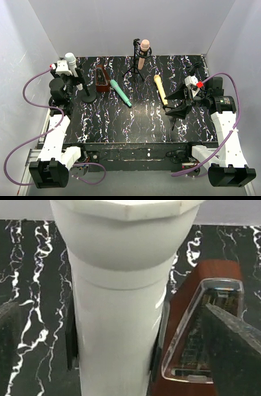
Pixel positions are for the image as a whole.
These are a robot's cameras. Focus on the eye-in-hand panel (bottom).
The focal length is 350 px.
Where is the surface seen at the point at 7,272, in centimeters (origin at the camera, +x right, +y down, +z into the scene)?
(-20.1, -4.1, 55.7)

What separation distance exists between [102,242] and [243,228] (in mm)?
611

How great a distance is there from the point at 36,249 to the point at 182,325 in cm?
34.2

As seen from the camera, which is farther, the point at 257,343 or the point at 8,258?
the point at 8,258

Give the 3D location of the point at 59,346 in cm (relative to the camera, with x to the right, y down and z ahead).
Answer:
(-9.9, 6.7, 48.4)

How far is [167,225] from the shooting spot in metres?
0.086

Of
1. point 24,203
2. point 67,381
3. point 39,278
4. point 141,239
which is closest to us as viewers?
point 141,239

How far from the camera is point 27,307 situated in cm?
52.0

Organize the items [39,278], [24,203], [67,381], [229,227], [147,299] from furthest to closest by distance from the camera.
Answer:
1. [229,227]
2. [24,203]
3. [39,278]
4. [67,381]
5. [147,299]

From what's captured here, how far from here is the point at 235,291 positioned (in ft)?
1.013

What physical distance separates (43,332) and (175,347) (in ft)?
0.689

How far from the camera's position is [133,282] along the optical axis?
104 mm

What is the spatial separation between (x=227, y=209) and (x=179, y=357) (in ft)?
1.158

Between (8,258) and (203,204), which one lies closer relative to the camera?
(8,258)

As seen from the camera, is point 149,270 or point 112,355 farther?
point 112,355

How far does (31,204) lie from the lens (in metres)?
0.610

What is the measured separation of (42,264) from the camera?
0.570 m

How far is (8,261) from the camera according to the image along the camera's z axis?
1.877 feet

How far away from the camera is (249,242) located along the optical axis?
62.6cm

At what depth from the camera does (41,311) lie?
516 millimetres

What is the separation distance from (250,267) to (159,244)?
1.766 feet

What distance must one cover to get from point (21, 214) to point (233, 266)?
0.444m

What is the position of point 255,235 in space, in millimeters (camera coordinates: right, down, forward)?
(227, -114, 636)
